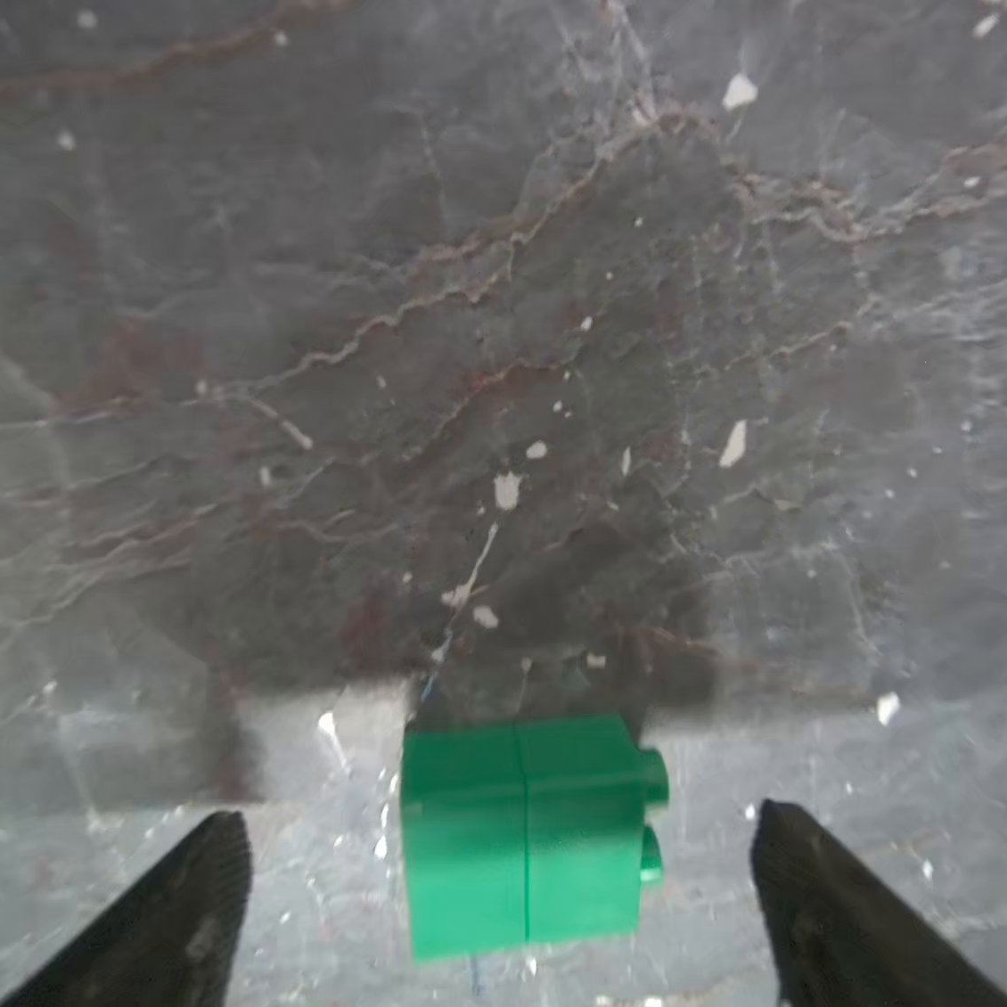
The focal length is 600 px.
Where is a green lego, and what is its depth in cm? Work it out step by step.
Position in the image: (531, 848)
Opposite edges: (404, 847), (645, 825)
Size in pixels = √((645 - 404)² + (847 - 825)²) = 242 px
Real size ≈ 3.6 cm
Distance from the camera = focal length · real size / size in pixels = 600 · 3.6 / 242 = 8.9 cm
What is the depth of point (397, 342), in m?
0.084
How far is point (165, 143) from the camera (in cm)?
7.4
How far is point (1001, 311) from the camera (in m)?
0.093
